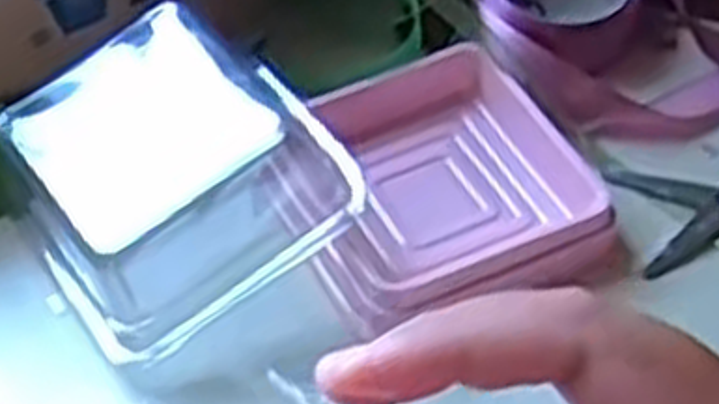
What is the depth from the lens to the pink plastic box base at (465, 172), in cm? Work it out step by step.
Edge pixels: (315, 261), (604, 182)
Actual size parallel to the image plane: about 9.8 cm
Size in the image = sqrt((604 - 315)^2 + (261 - 182)^2) = 300 px
Focal length: about 1390 px
Distance = focal length * actual size / size in the image = 1390 * 9.8 / 300 = 45.4 cm
